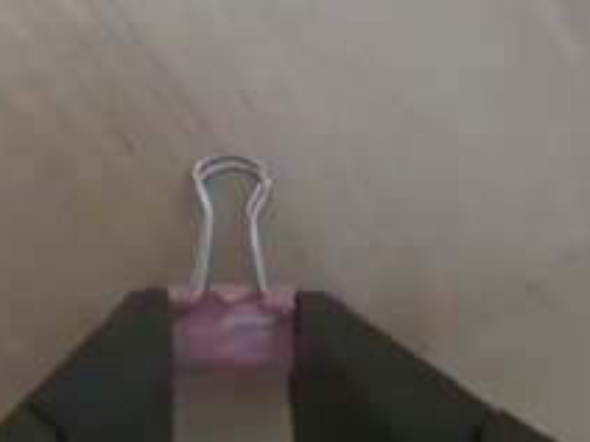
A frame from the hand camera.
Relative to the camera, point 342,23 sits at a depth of eleven centimetres.
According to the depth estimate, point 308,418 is nine centimetres from the camera.
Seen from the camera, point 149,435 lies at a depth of eight centimetres.
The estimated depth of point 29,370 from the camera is ten centimetres.
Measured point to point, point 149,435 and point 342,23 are six centimetres apart.
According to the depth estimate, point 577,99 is twelve centimetres from the camera.
